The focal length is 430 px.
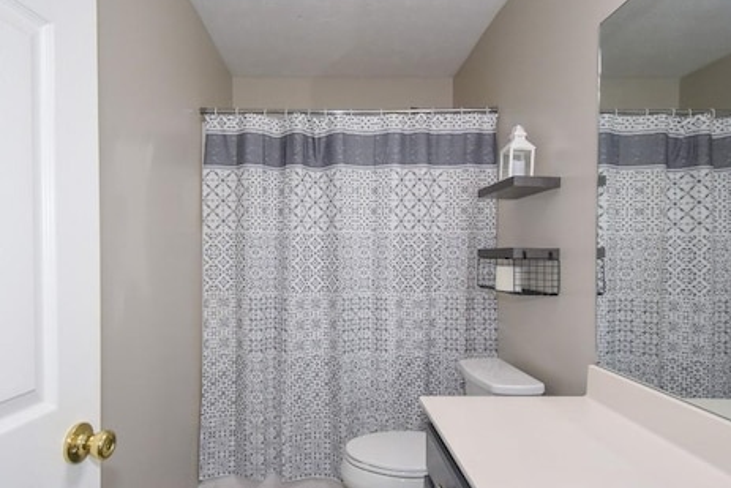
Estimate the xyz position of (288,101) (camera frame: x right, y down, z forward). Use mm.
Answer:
(-505, -891, 2739)

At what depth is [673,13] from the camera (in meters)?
1.14

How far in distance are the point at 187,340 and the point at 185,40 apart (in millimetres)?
1324

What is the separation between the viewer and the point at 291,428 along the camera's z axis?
2046mm

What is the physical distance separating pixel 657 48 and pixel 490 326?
1.30 metres

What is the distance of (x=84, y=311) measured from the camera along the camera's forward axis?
2.20 ft

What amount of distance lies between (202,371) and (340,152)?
1274mm

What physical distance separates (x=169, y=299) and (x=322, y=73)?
5.63ft

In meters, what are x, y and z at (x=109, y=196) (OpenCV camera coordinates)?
(-0.77, -0.14, 1.23)

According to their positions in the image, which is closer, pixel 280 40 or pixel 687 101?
pixel 687 101

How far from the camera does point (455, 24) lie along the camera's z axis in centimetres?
222

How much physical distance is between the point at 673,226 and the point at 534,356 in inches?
30.9

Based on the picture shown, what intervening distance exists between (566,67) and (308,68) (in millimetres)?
1545

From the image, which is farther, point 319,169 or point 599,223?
point 319,169

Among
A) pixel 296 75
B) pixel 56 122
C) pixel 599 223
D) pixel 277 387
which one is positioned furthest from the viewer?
pixel 296 75

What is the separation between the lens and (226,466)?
2.02m

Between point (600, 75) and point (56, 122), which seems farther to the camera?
point (600, 75)

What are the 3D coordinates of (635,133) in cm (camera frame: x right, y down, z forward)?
(70, -29, 122)

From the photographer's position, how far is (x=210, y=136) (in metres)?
2.09

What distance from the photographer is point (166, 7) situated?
5.42 feet

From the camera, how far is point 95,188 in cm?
72

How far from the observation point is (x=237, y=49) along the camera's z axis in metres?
2.36

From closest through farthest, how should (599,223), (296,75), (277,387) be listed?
(599,223)
(277,387)
(296,75)
